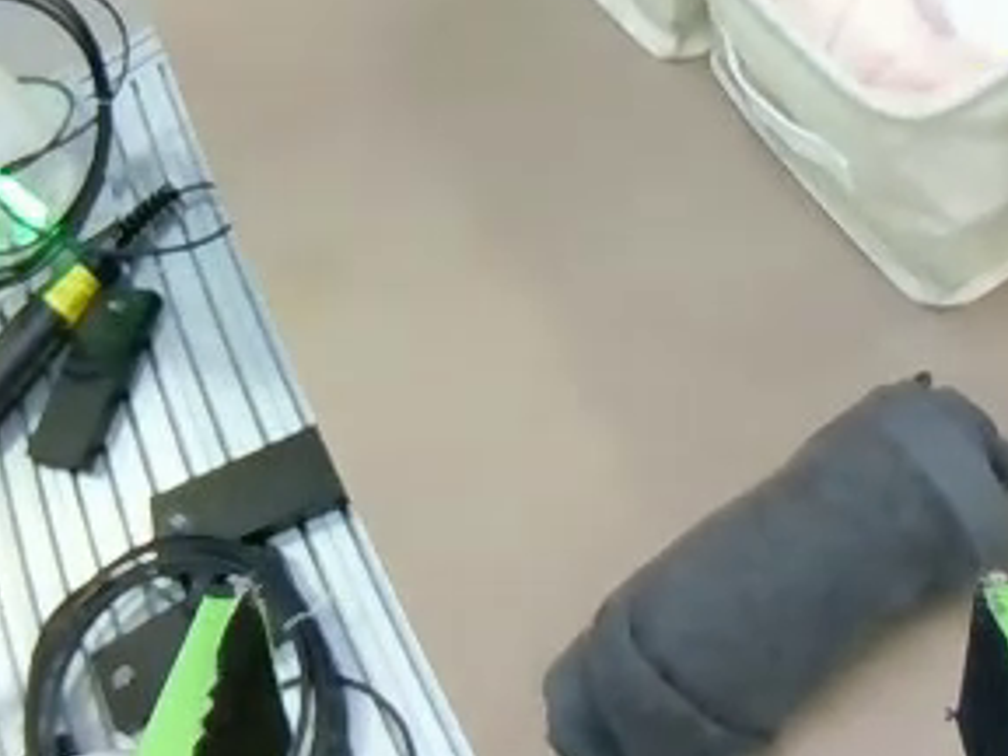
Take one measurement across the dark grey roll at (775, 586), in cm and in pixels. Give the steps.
Actual span ≈ 7.7 cm
Endpoints: (720, 511), (836, 669)
Apparent span = √((836 − 720)² + (669 − 511)²) = 196 px
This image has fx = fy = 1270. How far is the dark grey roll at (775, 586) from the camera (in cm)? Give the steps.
Depth = focal length × actual span / apparent span = 1270 × 7.7 / 196 = 49.9 cm
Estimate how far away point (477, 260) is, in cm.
67.7
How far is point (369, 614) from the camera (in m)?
0.735
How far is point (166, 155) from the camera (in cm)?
101.4
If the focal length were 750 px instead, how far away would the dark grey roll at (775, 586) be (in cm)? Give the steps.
Depth = focal length × actual span / apparent span = 750 × 7.7 / 196 = 29.5 cm
